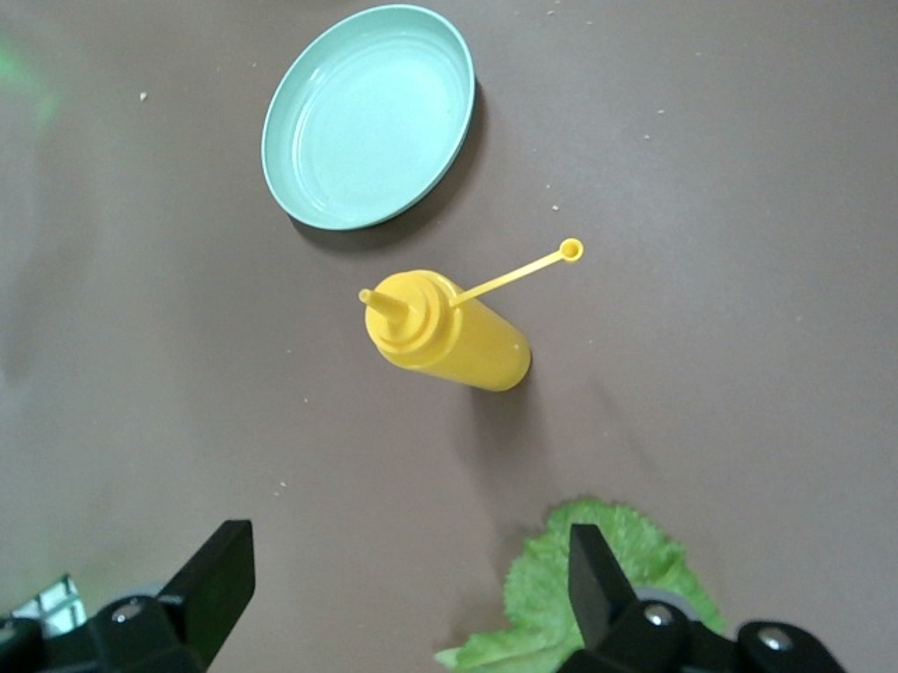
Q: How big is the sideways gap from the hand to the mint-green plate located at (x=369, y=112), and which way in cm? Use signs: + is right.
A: -5.7
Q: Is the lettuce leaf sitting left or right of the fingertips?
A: right
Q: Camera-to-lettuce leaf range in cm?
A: 31.6
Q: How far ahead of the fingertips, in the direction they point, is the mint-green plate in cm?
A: 32.5
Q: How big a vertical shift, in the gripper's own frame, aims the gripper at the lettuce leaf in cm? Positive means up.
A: -13.3
